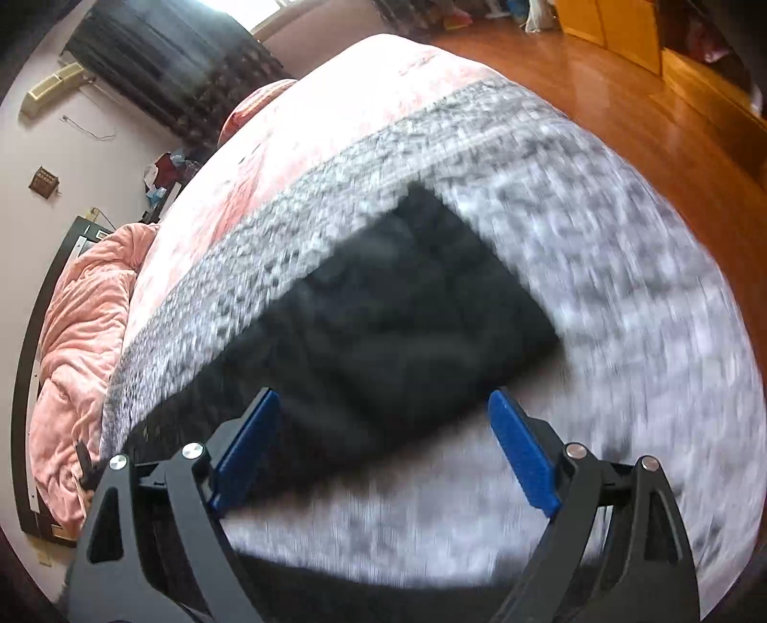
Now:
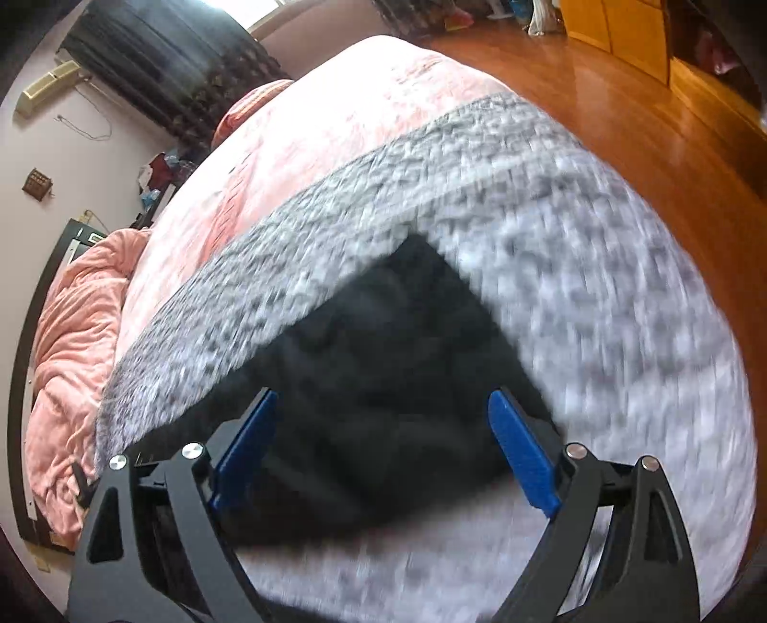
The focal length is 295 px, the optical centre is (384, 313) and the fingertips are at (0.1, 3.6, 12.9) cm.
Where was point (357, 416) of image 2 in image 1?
[367, 341]
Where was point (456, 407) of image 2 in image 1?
[461, 320]
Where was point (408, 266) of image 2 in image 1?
[413, 212]
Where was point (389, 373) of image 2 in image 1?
[397, 298]
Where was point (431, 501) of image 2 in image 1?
[440, 424]
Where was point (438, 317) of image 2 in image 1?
[441, 251]
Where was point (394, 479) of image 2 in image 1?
[404, 400]
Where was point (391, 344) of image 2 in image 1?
[399, 275]
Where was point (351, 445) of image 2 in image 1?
[361, 370]
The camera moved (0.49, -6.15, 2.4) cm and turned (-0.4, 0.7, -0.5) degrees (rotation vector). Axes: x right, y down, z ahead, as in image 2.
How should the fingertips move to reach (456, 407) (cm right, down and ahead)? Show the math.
In image 1: (461, 320)
Lens distortion: small
Corrected for the turn = (461, 320) rotated by (0.4, -0.7, 0.5) degrees = (457, 319)
Parallax in y = 319 - 407 = -88 px
Pixels from centre = 319 - 313 = 6 px
Depth = (focal length * move down - pixels from centre * move ahead) / parallax = (295 * (-6.15) - 6 * 2.4) / (-88) = (-1814.25 - 14.4) / (-88) = -1828.65 / (-88) = 20.8 cm
Right of the camera: about 5.4 cm
Down from the camera: about 7.0 cm
Offset = (right, down, depth) - fingertips = (5.4, 7.0, 20.8) - (0.1, 3.6, 12.9) = (5.3, 3.4, 7.9) cm
If I closed now, would that point be between the fingertips? no
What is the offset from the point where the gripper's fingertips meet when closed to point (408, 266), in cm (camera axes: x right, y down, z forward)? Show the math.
In image 1: (413, 212)
Lens distortion: too large to triangulate
Estimated depth: about 27.7 cm
Right of the camera: about 2.4 cm
Down from the camera: about -4.5 cm
Offset = (right, down, depth) - fingertips = (2.4, -4.5, 27.7) - (0.1, 3.6, 12.9) = (2.3, -8.1, 14.8) cm
If I closed now, would that point be between the fingertips? no
